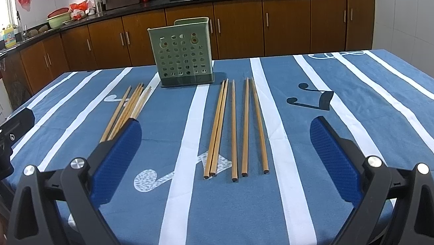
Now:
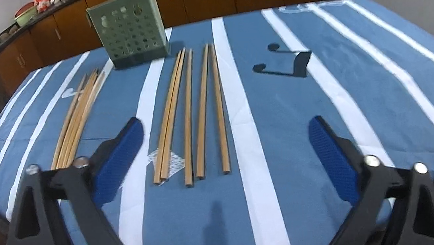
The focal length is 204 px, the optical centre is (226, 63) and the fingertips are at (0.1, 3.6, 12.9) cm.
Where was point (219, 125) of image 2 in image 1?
[260, 138]
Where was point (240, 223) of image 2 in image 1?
[275, 211]
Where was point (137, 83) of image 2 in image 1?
[185, 100]
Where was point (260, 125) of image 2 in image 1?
[292, 141]
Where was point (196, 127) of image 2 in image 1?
[241, 139]
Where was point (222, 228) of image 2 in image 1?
[260, 214]
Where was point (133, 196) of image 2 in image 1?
[182, 186]
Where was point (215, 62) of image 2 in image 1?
[255, 92]
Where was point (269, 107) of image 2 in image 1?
[300, 130]
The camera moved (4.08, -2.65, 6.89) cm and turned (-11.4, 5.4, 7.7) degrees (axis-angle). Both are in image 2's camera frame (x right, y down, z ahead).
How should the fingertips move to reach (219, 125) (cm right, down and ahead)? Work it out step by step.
Match in image 1: (260, 138)
Lens distortion: too large to triangulate
Estimated depth ≈ 23.6 cm
Right of the camera ≈ -0.9 cm
Down from the camera ≈ 7.4 cm
From the fingertips = (right, down, depth) - fingertips = (-0.9, 7.4, 23.6) - (0.1, 3.6, 12.9) = (-1.0, 3.8, 10.7) cm
Between the fingers? no
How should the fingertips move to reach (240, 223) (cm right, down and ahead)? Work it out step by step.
Match in image 1: (275, 211)
Lens distortion: too large to triangulate
Estimated depth ≈ 13.9 cm
Right of the camera ≈ 1.2 cm
Down from the camera ≈ 14.2 cm
From the fingertips = (right, down, depth) - fingertips = (1.2, 14.2, 13.9) - (0.1, 3.6, 12.9) = (1.1, 10.6, 1.0) cm
Between the fingers? no
